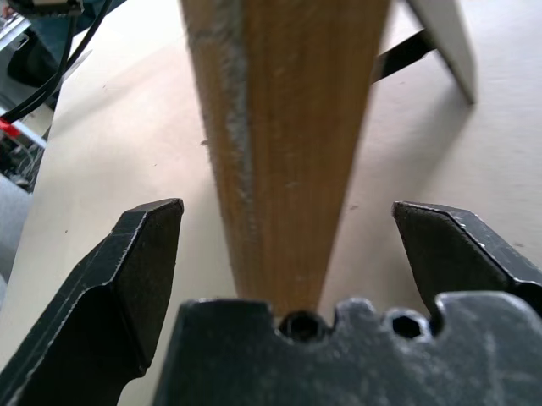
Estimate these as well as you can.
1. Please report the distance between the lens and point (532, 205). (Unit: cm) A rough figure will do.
~10 centimeters
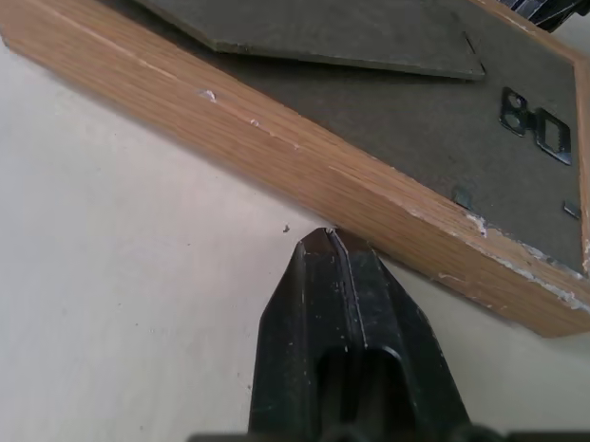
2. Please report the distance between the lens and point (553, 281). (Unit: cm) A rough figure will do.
~9 centimeters
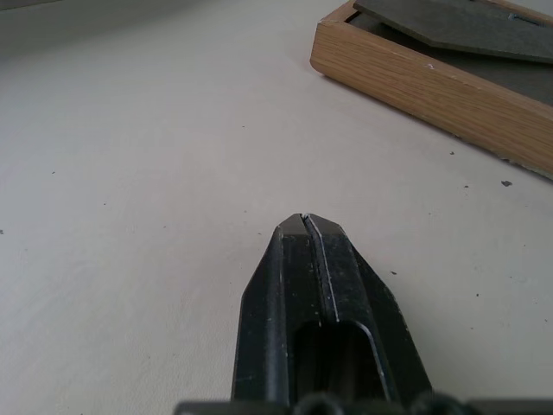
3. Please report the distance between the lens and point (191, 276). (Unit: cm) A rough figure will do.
~11 centimeters
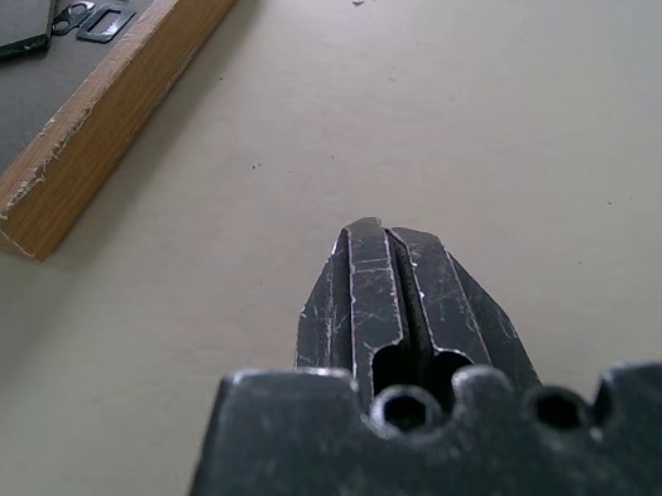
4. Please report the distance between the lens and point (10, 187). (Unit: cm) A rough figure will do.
~13 centimeters
